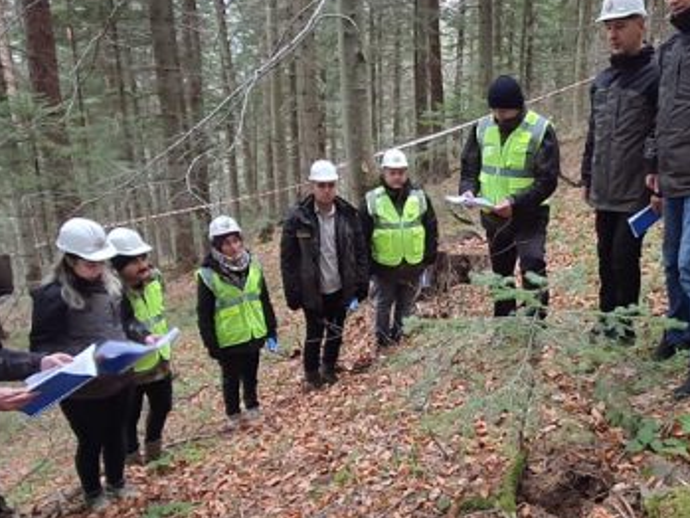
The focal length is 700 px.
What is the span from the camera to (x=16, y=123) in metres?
11.8

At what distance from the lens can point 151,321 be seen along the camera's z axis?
5.96 metres

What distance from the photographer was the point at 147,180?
6191 mm

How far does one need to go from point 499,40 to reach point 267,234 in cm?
900

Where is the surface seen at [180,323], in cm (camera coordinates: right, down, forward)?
(-267, 113, 1307)

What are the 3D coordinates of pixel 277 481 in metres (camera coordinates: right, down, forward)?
(-0.46, 1.68, 5.48)

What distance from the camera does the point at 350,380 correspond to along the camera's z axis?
23.6ft

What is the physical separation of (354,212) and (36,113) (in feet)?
21.1

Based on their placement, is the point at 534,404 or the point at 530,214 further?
the point at 530,214

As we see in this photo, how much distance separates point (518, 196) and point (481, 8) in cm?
1260

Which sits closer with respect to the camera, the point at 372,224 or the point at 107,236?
the point at 107,236

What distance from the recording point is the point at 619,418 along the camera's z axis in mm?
3955

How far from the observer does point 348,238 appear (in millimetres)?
6900

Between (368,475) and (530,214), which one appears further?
(530,214)

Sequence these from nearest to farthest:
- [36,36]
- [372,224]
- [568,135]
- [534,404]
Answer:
[534,404], [372,224], [36,36], [568,135]

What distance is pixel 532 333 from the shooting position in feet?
11.7

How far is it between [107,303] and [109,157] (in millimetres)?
9639

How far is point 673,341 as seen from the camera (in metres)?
4.49

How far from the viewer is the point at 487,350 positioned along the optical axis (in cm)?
397

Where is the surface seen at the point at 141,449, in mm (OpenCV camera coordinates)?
(-1745, 1730, 6863)

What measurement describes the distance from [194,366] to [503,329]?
329 inches

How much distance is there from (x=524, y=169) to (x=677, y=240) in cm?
168

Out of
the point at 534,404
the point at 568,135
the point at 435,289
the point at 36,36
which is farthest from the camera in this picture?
the point at 568,135
